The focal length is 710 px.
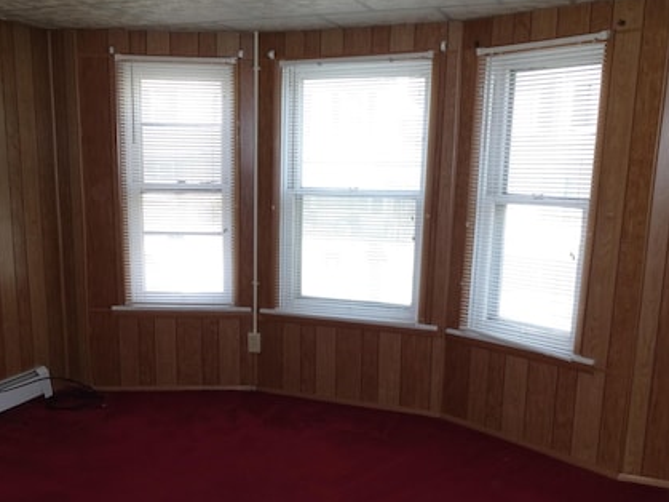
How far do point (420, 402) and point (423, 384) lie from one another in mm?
112

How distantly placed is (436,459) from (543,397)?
2.10ft

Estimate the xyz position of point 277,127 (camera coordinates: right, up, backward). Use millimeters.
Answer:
(-345, 731, -4264)

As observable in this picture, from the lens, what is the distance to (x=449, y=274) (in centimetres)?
404

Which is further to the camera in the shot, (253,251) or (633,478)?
(253,251)

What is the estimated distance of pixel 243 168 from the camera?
14.2 ft

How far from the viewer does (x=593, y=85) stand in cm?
344

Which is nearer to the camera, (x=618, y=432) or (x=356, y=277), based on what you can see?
(x=618, y=432)

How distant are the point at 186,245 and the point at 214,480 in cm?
165

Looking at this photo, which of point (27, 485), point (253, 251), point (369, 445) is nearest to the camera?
point (27, 485)

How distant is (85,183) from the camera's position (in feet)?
14.1

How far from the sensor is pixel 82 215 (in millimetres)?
4320

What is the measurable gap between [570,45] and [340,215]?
152 centimetres

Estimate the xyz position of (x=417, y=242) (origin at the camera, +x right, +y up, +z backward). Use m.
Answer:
(0.47, 0.05, -4.09)

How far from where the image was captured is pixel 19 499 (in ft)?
9.75

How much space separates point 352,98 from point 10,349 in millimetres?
2473

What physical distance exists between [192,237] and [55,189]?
888mm

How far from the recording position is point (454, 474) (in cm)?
339

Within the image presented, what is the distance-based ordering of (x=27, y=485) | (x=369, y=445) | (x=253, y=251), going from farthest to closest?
(x=253, y=251)
(x=369, y=445)
(x=27, y=485)

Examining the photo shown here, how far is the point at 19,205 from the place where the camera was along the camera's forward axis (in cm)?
411

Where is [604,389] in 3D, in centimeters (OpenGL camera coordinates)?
(130, -67, -344)

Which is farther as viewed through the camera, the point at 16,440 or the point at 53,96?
the point at 53,96

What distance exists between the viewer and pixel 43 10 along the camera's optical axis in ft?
12.0
